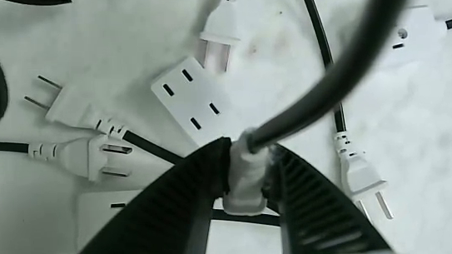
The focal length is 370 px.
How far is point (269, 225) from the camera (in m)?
0.202
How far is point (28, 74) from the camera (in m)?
0.200
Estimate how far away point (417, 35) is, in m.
0.206
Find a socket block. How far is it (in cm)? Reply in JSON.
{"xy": [425, 37], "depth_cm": 20.7}
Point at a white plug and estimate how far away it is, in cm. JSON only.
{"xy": [245, 184], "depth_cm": 12.4}
